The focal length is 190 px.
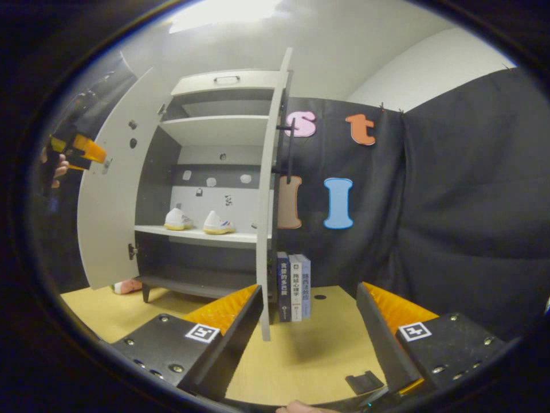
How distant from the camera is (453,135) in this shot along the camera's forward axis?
1.739 ft

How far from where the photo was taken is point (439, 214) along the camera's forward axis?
633mm

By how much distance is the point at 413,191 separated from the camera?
831 mm

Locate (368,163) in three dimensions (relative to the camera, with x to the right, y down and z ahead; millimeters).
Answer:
(546, -302, 966)

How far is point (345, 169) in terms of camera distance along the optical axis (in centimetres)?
98.1

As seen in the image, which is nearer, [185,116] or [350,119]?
[185,116]

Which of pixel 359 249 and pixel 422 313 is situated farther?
pixel 359 249

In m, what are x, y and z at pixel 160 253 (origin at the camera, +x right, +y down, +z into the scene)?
(-0.518, 0.223, 0.670)

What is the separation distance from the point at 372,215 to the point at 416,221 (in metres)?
0.265

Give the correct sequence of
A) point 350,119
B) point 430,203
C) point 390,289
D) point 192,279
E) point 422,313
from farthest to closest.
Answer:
point 350,119
point 390,289
point 430,203
point 192,279
point 422,313

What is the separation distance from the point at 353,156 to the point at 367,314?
105.7 cm

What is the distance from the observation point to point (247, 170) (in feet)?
2.674

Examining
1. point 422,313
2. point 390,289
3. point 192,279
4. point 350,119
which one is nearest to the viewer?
point 422,313

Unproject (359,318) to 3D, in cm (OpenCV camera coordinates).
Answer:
(29.3, 48.1, 51.2)

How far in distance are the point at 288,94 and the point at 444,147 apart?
84.0 cm

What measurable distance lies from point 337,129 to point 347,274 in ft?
3.300

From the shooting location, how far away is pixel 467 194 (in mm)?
474

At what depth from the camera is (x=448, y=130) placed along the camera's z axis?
0.560 meters

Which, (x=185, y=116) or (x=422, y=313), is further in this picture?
(x=185, y=116)

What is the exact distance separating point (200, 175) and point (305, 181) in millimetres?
556

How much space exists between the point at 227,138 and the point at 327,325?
0.937 meters

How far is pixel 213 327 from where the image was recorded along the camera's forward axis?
7.4 cm

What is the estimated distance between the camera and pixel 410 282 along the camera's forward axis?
733mm
